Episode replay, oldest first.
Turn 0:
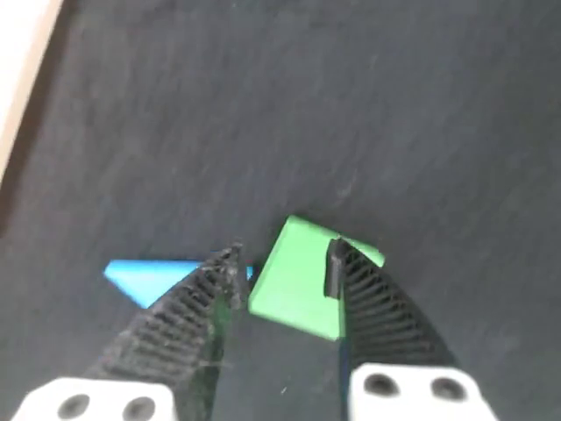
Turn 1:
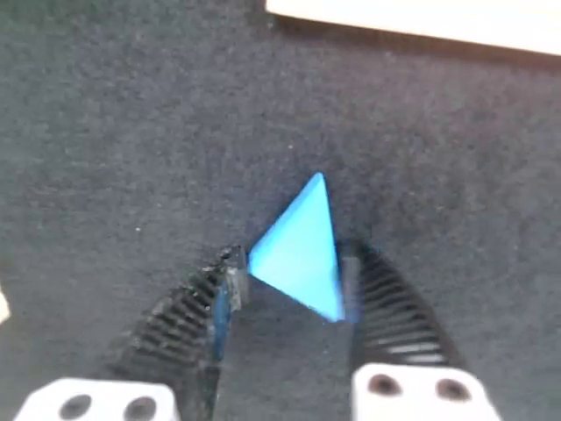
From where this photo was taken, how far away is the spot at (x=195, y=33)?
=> About 0.093 m
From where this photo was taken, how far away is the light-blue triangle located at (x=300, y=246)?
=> About 0.111 m
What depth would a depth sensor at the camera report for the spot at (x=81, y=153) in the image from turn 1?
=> About 0.106 m
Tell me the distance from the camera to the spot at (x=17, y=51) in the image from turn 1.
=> About 0.094 m
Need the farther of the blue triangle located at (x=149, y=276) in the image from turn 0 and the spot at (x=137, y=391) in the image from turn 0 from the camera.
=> The blue triangle located at (x=149, y=276) in the image from turn 0
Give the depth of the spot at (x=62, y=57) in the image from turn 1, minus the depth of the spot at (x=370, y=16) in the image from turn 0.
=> -0.022 m
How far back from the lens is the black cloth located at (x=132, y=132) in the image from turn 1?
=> About 0.104 m
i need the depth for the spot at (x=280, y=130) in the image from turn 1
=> About 0.104 m
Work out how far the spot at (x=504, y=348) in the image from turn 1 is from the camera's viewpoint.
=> About 0.142 m
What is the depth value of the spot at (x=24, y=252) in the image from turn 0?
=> About 0.135 m
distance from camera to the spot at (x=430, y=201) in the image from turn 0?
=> About 0.136 m
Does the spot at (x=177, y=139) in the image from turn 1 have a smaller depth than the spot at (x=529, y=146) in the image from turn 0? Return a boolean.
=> True
